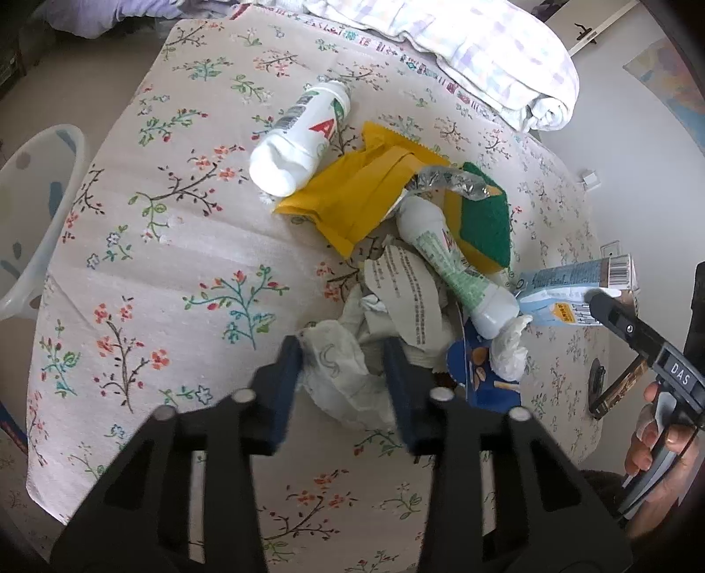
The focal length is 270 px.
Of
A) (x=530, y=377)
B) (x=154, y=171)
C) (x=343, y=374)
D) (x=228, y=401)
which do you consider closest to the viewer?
(x=228, y=401)

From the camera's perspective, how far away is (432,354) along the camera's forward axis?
5.06 inches

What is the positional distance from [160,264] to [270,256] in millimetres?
65

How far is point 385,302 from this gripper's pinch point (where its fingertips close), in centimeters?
3.2

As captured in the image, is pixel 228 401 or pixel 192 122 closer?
pixel 228 401

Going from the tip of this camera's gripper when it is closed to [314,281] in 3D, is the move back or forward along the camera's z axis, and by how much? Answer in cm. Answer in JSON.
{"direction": "forward", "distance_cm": 2.6}

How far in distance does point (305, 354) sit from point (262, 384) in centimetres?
3.7

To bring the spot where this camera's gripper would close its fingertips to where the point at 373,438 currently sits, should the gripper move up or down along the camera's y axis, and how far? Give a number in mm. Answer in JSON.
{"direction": "down", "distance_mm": 62}

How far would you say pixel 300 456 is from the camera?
0.125m

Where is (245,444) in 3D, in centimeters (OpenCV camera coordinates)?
(-2.7, 4.6, 6.2)

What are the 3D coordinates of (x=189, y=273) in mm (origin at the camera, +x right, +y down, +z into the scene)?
(-83, -2, 131)

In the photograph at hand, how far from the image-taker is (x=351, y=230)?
0.149 meters

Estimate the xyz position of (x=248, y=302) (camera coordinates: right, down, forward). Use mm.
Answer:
(-50, 13, 140)

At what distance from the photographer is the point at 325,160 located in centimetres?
18.4

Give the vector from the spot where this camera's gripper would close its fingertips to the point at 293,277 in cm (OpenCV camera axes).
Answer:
(-2.7, -3.5, 2.2)

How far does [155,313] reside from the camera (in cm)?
11.8

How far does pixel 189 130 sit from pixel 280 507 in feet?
0.821

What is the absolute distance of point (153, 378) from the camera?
109 mm

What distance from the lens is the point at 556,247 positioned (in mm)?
290

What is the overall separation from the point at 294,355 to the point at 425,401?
0.056m

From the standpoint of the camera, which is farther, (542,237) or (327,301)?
(542,237)

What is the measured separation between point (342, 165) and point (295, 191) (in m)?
0.041

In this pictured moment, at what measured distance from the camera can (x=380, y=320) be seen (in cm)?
13.1

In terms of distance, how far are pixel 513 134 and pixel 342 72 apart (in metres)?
0.306

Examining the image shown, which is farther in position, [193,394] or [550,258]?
[550,258]

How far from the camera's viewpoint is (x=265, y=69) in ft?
0.620

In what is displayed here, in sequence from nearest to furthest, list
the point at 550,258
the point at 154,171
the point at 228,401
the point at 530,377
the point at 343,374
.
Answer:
the point at 228,401, the point at 343,374, the point at 154,171, the point at 530,377, the point at 550,258
